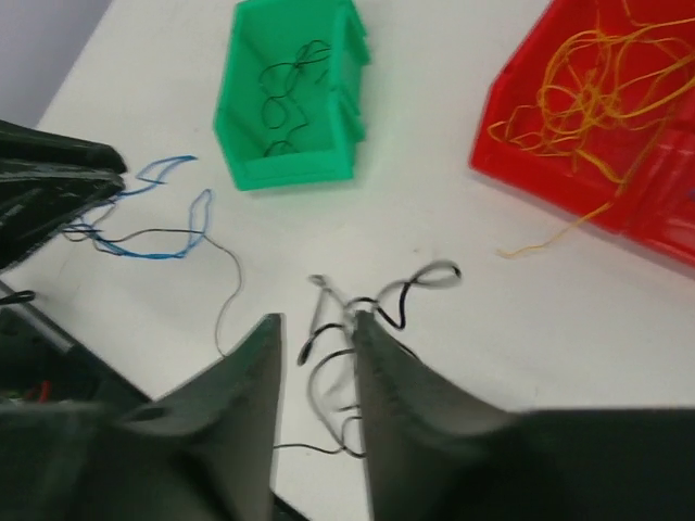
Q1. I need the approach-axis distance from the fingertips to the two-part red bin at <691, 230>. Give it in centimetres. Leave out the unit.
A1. 11.8

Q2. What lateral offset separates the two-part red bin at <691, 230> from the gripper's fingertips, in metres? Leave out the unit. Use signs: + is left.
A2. -0.230

